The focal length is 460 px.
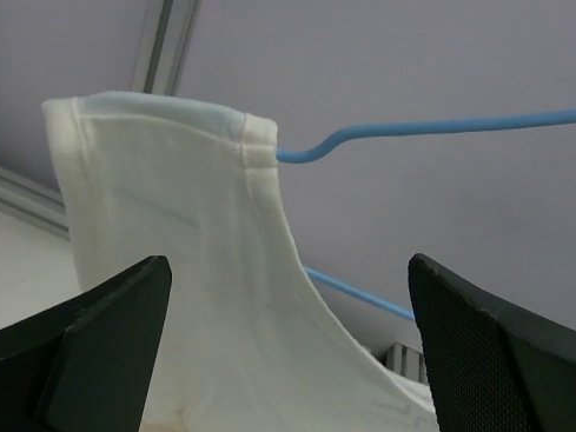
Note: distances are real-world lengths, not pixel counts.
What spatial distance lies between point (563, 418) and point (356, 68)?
44.9 centimetres

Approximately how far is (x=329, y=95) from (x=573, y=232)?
32.3 centimetres

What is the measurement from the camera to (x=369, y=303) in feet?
2.197

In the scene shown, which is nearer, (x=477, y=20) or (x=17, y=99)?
(x=477, y=20)

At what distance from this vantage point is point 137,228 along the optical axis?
0.583ft

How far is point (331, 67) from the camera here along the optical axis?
0.479 m

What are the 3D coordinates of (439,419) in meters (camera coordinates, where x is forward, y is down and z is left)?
(0.119, 0.053, -0.039)

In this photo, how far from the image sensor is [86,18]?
1.788ft

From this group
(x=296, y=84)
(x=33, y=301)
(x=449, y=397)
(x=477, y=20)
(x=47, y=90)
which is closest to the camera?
(x=449, y=397)

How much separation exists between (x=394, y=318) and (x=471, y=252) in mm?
164

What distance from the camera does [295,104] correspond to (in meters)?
0.513

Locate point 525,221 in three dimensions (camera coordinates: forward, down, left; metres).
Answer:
(0.541, 0.007, -0.279)

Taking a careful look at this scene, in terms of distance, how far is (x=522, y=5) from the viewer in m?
0.410

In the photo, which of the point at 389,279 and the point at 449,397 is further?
the point at 389,279

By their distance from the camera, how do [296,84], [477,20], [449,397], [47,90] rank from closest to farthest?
[449,397], [477,20], [296,84], [47,90]

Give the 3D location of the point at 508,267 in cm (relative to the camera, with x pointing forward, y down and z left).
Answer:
(58.5, 6.6, -27.9)

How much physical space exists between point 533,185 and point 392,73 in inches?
8.00

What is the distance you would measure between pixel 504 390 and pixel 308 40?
0.438 meters

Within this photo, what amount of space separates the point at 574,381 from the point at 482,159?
486mm

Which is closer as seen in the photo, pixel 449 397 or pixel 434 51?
pixel 449 397

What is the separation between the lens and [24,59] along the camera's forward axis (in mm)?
598

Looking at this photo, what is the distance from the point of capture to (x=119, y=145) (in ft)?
0.502

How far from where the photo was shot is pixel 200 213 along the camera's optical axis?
16.9cm
